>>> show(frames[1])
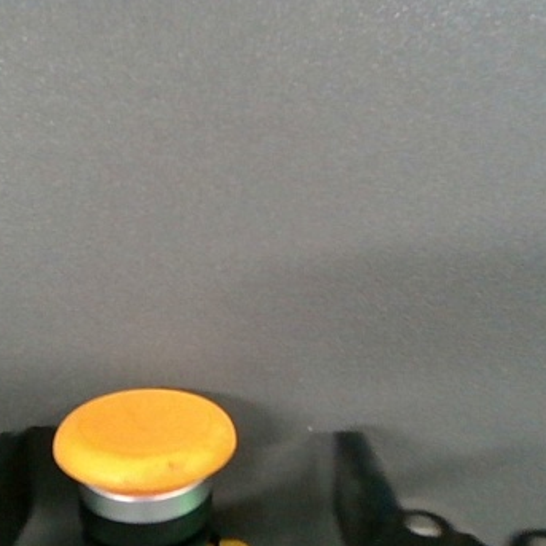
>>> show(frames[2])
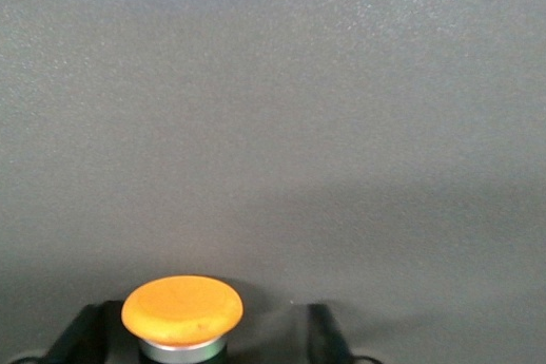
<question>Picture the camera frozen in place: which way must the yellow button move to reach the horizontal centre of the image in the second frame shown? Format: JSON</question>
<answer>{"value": "right"}</answer>
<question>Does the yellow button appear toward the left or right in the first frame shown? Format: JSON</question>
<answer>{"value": "left"}</answer>
